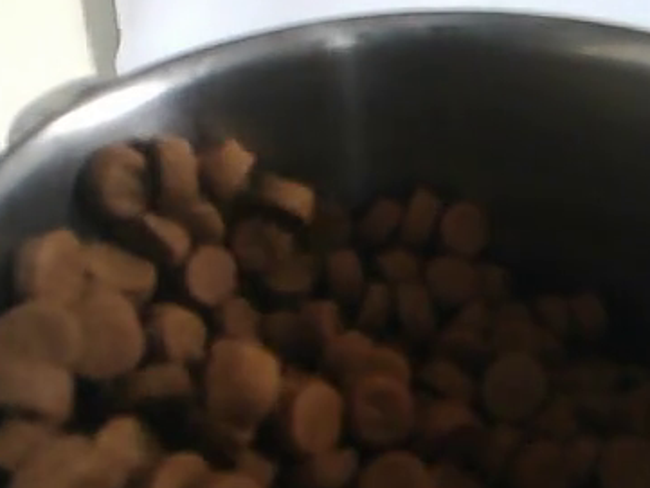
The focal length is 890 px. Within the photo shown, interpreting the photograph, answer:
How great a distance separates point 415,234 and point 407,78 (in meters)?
0.023

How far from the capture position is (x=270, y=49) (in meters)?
0.114

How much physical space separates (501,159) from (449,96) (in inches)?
0.46

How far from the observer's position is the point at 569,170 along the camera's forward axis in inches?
4.61

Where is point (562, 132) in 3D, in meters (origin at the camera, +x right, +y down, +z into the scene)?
(0.031, -0.015, 0.115)

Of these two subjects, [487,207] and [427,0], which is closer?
[487,207]

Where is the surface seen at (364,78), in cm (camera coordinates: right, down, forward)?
(0.5, -2.2, 11.7)

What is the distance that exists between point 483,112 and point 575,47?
1.5 cm

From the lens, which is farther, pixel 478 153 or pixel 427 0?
pixel 427 0

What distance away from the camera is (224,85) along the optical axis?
0.114 metres

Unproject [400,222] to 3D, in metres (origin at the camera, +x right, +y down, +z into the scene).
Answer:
(0.011, -0.003, 0.128)

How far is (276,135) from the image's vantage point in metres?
0.119

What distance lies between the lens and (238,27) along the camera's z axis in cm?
40.6

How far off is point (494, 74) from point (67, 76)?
340 mm

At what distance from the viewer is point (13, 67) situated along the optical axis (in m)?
0.390

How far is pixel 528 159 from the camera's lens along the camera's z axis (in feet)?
0.391

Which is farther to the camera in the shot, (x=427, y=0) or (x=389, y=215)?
(x=427, y=0)

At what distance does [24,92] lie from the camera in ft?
1.289

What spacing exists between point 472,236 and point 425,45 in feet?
0.095

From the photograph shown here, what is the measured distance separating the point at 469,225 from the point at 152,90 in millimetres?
47

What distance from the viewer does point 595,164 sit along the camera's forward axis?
0.115 meters
